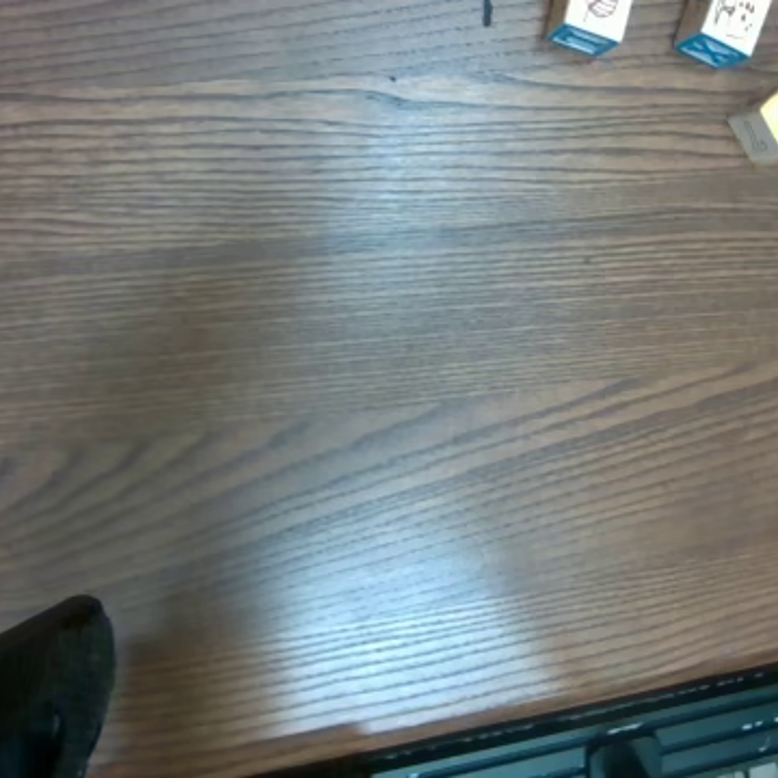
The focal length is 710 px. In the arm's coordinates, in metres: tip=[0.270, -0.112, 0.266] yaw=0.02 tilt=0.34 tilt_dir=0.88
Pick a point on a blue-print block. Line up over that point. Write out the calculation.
Blue-print block: pixel (699, 46)
Where the gripper would land: (344, 351)
Gap right in the image ≈ 0.178 m
Gap up in the image ≈ 0.153 m
Image right, in the arm's axes = (cos(yaw), sin(yaw)) = (cos(0.02), sin(0.02)) = (1.000, 0.020)
Image up, in the arm's axes = (-sin(yaw), cos(yaw)) = (-0.020, 1.000)
Move = gap right * image right + gap up * image up = 0.178 * (1.000, 0.020) + 0.153 * (-0.020, 1.000) = (0.175, 0.157) m
New position = tip + move = (0.270, -0.112) + (0.175, 0.157) = (0.445, 0.045) m
Length of the move = sqrt(0.175^2 + 0.157^2) = 0.235 m
Lined up before the move (within 0.02 m)? 0.235 >= 0.02, so no
